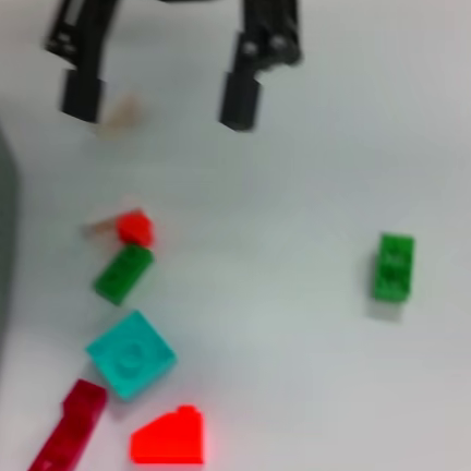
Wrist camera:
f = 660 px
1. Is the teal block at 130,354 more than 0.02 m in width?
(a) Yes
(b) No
(a)
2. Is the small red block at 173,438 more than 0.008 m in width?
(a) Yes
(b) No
(a)
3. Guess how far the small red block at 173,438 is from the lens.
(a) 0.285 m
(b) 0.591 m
(a)
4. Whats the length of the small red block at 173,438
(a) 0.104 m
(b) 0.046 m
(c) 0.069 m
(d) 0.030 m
(d)
